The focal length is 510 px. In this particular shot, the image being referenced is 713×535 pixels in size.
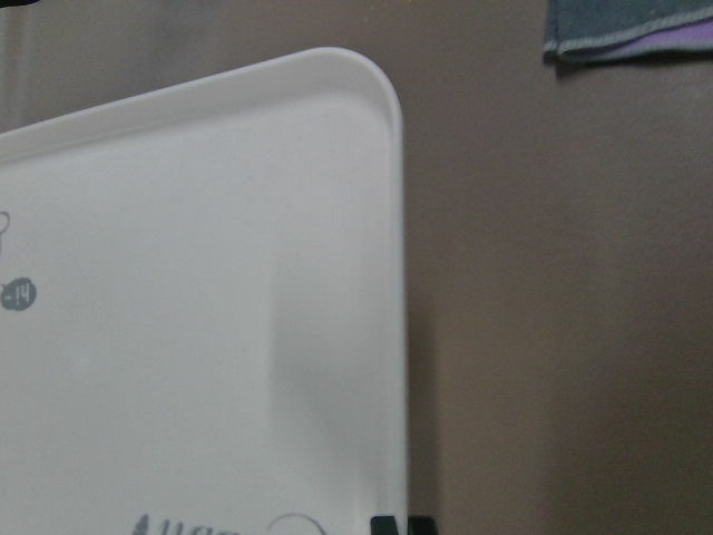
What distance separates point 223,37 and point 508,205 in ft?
0.943

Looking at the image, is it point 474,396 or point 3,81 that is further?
point 3,81

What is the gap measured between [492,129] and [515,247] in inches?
2.91

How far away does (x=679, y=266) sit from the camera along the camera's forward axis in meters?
0.255

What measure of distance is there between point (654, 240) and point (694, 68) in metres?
0.091

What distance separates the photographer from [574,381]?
0.888 ft

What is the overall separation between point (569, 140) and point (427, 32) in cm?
12.3

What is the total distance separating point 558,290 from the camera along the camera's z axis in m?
0.281

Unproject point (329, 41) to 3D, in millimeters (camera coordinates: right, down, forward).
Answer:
(-21, -165, 378)

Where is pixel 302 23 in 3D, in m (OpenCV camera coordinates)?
(-0.042, -0.185, 0.393)

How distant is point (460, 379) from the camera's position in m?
0.299

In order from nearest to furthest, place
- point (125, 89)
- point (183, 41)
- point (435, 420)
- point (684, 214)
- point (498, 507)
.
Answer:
point (684, 214) < point (498, 507) < point (435, 420) < point (183, 41) < point (125, 89)

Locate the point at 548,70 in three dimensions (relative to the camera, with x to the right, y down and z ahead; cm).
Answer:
(11.1, -11.3, 29.9)

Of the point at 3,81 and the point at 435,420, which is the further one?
the point at 3,81

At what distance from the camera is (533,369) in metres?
0.281

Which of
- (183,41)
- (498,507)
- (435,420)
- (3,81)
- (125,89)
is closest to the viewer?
(498,507)

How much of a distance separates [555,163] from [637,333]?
102 mm

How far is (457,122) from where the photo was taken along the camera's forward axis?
1.056ft

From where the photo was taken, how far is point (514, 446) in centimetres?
28.0

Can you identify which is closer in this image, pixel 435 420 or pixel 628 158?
pixel 628 158

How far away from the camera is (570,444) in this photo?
0.267 metres

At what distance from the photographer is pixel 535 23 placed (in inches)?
12.08

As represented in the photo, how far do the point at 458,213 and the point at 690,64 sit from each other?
14.1cm
